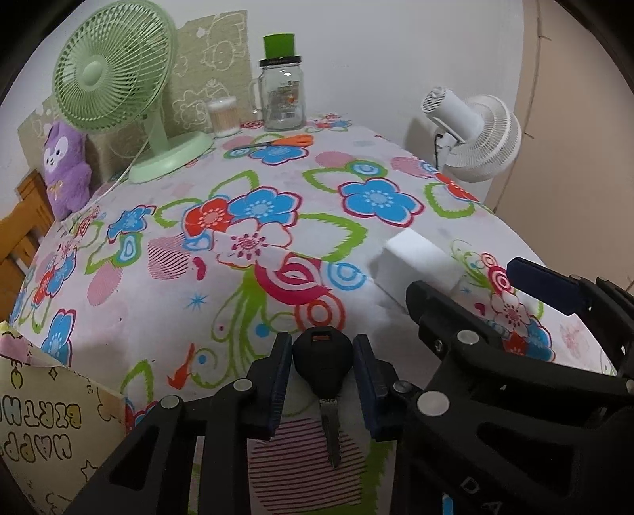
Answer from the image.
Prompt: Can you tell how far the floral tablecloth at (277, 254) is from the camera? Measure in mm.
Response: 176mm

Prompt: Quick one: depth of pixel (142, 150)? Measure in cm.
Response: 29.0cm

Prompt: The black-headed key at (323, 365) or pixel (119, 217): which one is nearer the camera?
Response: the black-headed key at (323, 365)

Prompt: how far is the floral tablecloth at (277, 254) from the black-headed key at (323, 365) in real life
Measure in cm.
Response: 9.2cm

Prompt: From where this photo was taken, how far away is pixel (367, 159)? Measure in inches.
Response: 11.0in

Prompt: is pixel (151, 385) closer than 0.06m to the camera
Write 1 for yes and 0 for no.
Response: 0

